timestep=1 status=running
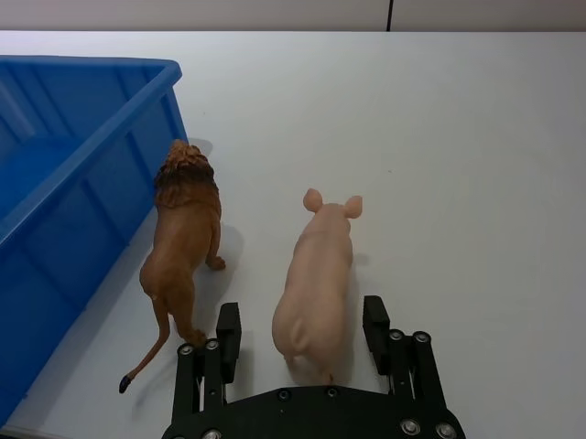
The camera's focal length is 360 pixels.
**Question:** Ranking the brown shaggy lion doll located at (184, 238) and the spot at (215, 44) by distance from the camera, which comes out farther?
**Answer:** The spot at (215, 44)

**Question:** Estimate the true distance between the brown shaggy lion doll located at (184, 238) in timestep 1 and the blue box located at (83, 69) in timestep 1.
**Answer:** 19.4 centimetres

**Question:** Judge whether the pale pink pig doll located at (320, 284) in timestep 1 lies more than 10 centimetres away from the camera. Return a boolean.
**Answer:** True

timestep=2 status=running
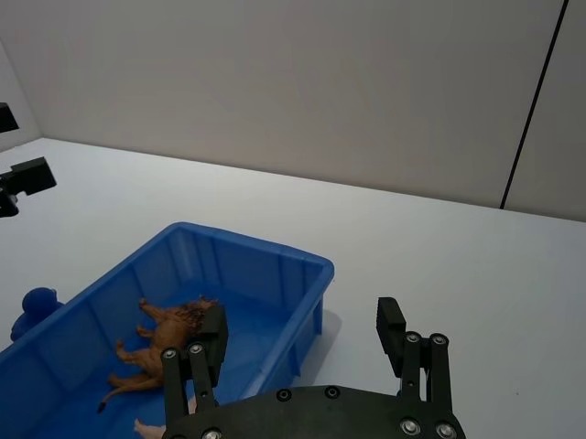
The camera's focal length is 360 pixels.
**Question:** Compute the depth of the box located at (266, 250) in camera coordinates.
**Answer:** 33.2 centimetres

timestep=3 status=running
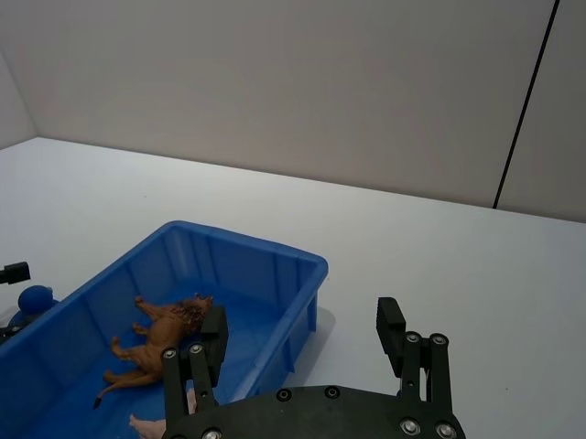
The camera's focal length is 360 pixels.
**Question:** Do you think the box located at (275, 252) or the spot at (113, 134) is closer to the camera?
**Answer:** The box located at (275, 252)

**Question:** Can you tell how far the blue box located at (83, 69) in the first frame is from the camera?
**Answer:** 27.4 centimetres

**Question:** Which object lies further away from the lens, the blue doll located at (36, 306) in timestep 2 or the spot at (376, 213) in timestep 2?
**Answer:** The spot at (376, 213) in timestep 2

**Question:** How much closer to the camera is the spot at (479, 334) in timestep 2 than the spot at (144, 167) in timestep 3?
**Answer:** 32.9 centimetres

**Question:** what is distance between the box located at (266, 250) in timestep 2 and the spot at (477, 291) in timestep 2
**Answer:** 22.5 centimetres

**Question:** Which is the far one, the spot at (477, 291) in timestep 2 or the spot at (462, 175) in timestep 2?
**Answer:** The spot at (462, 175) in timestep 2

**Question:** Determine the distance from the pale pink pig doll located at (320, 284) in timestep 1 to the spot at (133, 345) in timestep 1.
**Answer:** 11.0 centimetres

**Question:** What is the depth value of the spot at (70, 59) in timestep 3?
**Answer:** 67.4 centimetres

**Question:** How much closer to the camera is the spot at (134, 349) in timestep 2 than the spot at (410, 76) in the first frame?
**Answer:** 5.6 centimetres

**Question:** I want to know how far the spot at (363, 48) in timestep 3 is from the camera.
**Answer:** 46.6 centimetres

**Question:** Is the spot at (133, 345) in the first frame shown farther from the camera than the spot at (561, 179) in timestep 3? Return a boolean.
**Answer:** False

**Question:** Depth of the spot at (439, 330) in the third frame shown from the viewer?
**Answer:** 33.7 centimetres

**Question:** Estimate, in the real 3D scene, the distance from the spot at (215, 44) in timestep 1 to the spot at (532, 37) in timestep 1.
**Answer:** 38.2 centimetres

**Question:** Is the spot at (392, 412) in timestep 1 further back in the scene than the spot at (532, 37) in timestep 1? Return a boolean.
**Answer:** False

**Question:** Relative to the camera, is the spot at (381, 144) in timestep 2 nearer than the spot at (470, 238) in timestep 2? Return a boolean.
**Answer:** False

